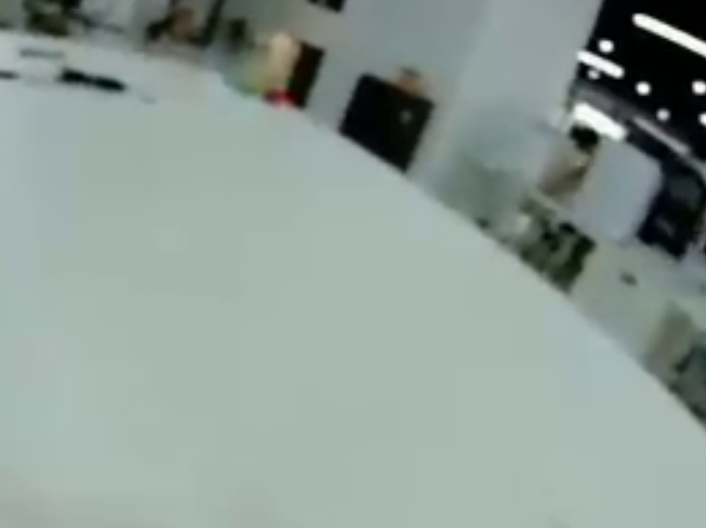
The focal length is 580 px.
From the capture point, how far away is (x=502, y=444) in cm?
36.4

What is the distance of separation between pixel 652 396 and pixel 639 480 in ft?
0.41

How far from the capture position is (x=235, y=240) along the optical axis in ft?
1.53

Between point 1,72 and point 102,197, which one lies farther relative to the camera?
point 1,72

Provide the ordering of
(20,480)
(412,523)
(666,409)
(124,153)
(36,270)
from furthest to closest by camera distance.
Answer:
(124,153) > (666,409) > (36,270) > (412,523) > (20,480)

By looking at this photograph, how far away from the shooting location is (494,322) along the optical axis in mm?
487

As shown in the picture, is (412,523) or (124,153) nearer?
(412,523)

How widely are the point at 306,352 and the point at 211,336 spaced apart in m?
0.06

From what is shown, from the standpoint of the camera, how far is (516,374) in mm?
433

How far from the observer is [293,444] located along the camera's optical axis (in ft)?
1.02

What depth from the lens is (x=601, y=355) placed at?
0.50 metres

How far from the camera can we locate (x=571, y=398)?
0.43 m

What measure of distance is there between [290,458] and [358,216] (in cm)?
31.3

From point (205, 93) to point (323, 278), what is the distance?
450 mm

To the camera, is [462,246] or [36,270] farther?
[462,246]

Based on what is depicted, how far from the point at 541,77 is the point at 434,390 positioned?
2291 millimetres

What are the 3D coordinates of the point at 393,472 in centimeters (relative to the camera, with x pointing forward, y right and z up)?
(31.7, 2.8, -11.8)

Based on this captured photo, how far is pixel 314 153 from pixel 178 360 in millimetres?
405

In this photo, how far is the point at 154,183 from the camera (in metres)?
0.51

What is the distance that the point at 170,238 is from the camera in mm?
444

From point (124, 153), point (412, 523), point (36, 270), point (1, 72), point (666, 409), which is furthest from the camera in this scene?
point (1, 72)

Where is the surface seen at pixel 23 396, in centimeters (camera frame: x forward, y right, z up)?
(26.9, -17.6, -7.3)

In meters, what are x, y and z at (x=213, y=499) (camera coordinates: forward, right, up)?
(0.263, -0.064, -0.117)
